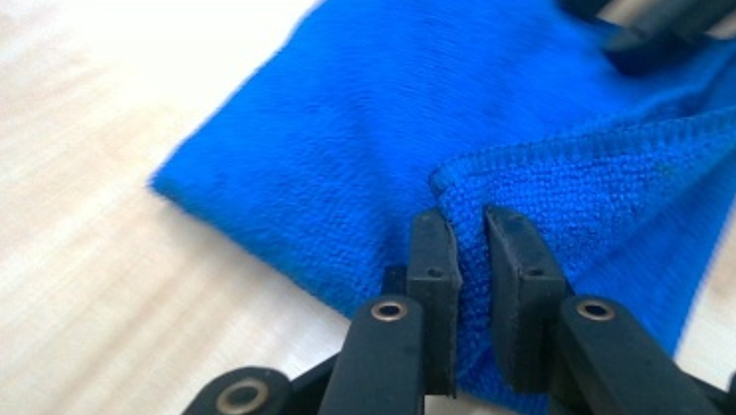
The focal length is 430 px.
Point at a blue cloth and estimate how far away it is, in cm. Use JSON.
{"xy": [439, 96], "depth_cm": 13.4}
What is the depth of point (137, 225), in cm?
13.2
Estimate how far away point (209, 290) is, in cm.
12.2
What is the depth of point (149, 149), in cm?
14.6
